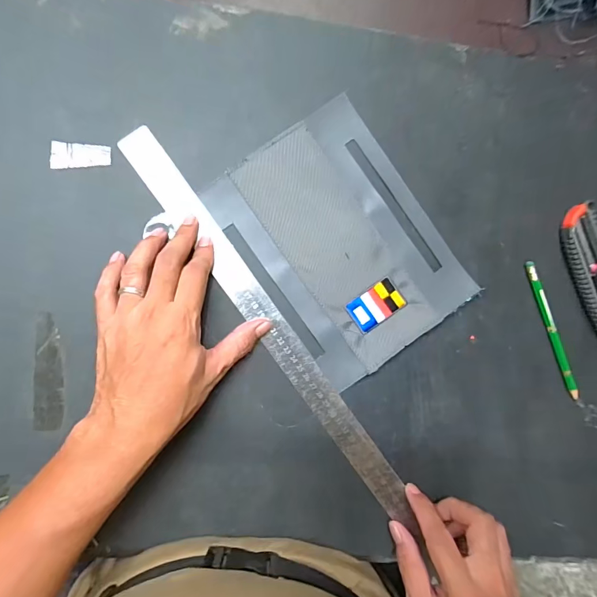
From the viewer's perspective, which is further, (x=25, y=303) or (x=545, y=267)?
(x=545, y=267)

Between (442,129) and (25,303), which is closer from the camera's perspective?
(25,303)

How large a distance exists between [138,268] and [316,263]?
14.8 cm

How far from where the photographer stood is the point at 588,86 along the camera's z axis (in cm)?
38.3

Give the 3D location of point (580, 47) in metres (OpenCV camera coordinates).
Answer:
(0.275, -0.244, 0.377)

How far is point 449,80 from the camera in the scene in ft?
1.215

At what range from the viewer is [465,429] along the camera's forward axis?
36.6cm

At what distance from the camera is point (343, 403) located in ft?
1.143

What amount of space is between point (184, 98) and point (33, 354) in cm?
25.3

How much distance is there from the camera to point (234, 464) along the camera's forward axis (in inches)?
13.52

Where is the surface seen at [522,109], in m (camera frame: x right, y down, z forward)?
(0.217, -0.184, 0.376)

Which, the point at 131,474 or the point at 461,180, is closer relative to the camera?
the point at 131,474

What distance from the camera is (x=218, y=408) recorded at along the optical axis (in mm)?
346

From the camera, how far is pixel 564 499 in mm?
374

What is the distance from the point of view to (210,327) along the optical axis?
34.2cm

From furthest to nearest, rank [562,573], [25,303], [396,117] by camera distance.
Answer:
[562,573]
[396,117]
[25,303]

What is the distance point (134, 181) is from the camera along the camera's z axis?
336 mm

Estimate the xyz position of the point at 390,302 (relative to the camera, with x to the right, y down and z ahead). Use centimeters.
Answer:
(8.4, 0.3, 35.1)

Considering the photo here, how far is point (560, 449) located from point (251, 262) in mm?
345

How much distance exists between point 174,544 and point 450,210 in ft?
1.279

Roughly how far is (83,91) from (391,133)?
0.896 feet

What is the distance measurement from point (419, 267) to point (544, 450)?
217mm

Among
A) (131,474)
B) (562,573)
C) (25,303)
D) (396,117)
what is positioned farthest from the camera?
(562,573)
